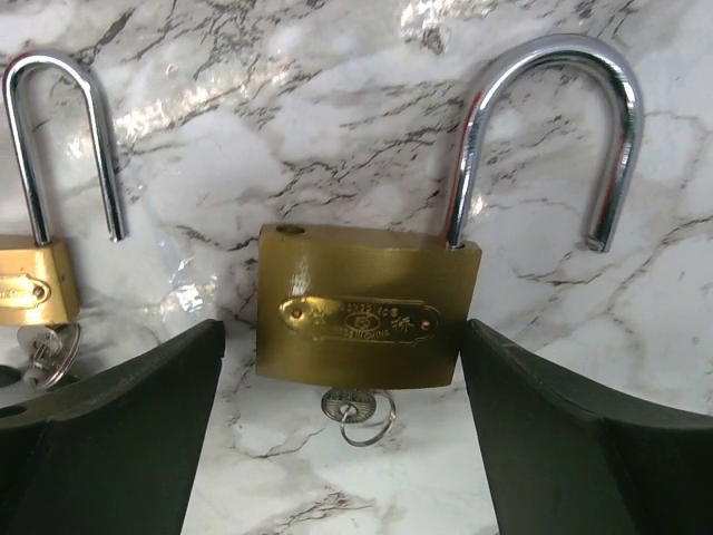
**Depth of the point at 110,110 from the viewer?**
0.124 m

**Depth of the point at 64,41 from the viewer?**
0.117 m

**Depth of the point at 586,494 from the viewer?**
0.068 m

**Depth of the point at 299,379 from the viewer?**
0.139 m

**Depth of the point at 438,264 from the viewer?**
0.130 m

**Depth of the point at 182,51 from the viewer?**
0.118 m

